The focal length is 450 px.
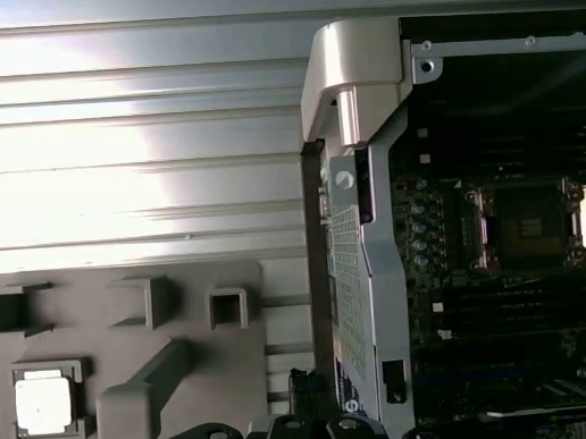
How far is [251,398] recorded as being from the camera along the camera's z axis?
36.1cm

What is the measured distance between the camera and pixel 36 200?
1.209 ft

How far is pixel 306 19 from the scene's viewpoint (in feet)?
1.26

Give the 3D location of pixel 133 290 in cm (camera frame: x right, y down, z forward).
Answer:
(-13.0, 5.8, 36.1)

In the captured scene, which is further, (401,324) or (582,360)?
(582,360)

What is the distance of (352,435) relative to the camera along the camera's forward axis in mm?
110

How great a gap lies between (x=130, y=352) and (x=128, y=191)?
132mm

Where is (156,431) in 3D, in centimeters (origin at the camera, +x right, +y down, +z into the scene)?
(-7.2, 11.2, 22.8)

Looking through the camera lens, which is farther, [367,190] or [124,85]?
[124,85]

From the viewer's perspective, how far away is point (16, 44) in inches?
14.80

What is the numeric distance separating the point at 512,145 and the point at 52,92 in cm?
38.0

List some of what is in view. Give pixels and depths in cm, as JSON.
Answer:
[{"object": "cpu", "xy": [43, 403], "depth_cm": 33.8}, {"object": "grey holder plate", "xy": [123, 338], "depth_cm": 35.8}]

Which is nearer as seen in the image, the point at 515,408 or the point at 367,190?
the point at 367,190

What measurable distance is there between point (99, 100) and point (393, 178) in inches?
9.86

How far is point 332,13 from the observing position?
385mm

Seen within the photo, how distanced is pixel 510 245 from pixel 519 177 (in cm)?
5.5

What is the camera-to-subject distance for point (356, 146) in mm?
221

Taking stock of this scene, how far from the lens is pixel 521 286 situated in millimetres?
359
